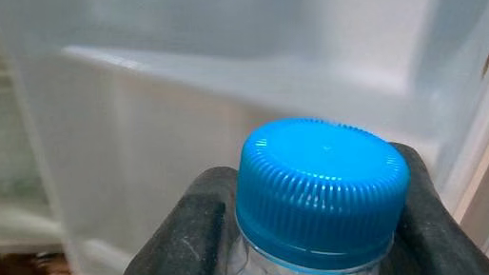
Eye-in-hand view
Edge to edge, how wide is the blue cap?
2.9 cm.
